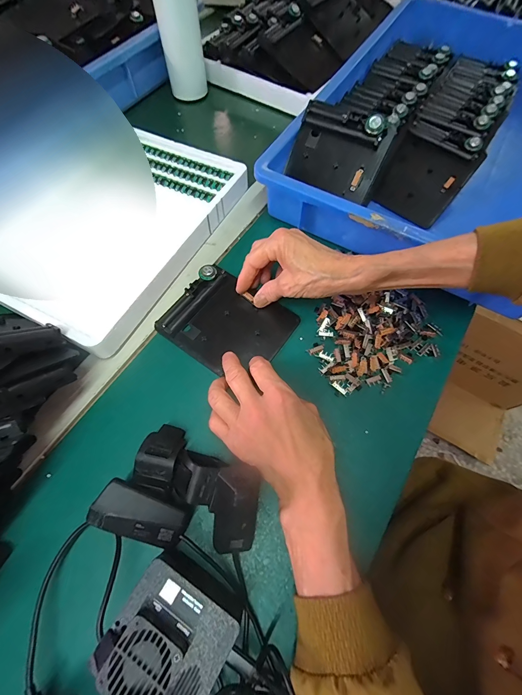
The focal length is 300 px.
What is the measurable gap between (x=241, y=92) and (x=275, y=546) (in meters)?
0.703

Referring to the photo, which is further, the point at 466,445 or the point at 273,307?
the point at 466,445

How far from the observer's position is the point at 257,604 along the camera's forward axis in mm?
238

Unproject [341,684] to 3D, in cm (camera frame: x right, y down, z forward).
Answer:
(4.9, 20.6, 18.2)

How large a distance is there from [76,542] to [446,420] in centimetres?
109.5

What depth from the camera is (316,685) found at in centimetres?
18.6

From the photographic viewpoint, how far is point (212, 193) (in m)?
0.402

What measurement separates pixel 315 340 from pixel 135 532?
24.0 centimetres

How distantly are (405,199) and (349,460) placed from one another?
361 millimetres

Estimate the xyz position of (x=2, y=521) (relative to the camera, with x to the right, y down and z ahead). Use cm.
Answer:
(-22.2, 14.9, 25.5)

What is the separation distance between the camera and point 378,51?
1.630ft

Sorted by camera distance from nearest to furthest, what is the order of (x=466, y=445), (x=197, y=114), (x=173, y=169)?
(x=173, y=169) → (x=197, y=114) → (x=466, y=445)

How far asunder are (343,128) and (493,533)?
452 millimetres

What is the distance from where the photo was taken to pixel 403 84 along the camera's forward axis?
46.4 cm

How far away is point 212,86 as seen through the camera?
0.562 metres

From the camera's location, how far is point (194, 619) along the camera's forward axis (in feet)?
0.659

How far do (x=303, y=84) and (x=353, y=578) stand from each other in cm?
68.2

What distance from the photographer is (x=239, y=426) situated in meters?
0.251

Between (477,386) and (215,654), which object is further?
(477,386)

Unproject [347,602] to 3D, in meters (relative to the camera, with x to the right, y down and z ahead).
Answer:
(0.059, 0.174, 0.202)

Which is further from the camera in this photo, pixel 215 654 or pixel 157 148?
pixel 157 148

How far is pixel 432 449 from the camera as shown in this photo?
1.002 metres

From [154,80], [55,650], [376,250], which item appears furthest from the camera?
[154,80]
